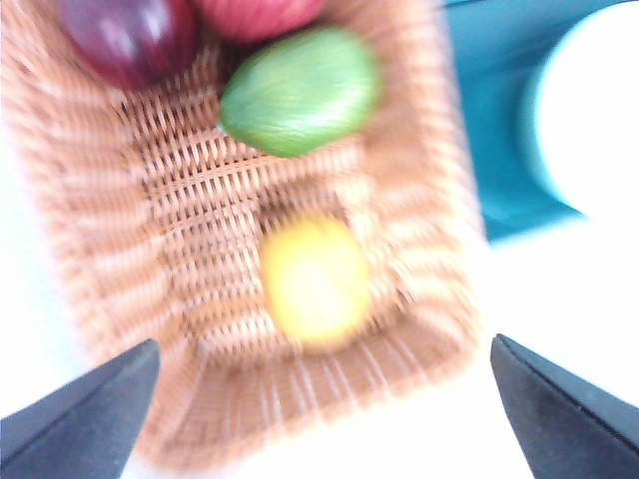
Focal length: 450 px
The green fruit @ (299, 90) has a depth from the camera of 22 cm.
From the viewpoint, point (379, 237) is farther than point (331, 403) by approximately 5 cm.
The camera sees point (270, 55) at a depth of 22 cm.
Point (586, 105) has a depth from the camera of 26 cm.
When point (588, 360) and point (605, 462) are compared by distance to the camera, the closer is point (605, 462).
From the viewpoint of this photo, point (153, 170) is 27 cm away.
